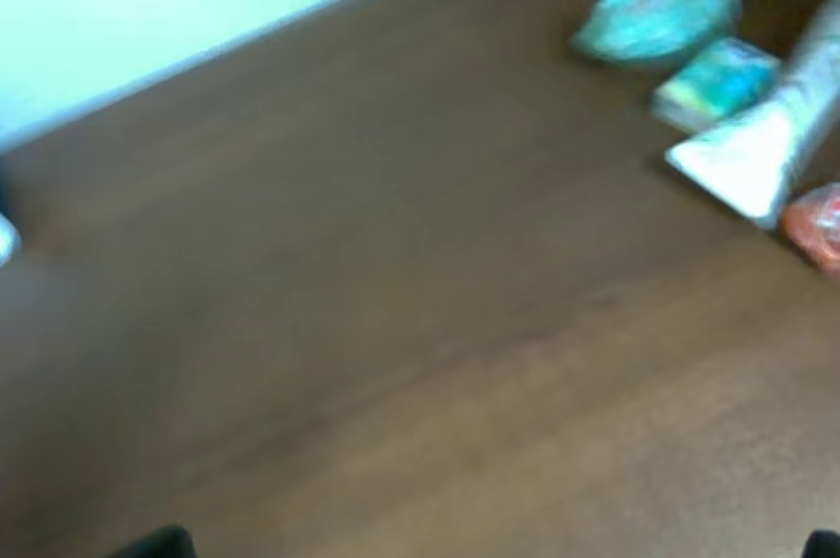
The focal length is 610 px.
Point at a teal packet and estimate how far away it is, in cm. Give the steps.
Location: (729, 74)
Edge pixels: (671, 124), (759, 50)
Apparent size = sqrt((759 - 671)^2 + (124 - 50)^2) = 115 px
True size: about 8.2 cm
Distance = focal length * true size / apparent size = 610 * 8.2 / 115 = 43.5 cm
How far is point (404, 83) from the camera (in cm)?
53.9
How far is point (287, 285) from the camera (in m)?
0.457
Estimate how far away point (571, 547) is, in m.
0.349
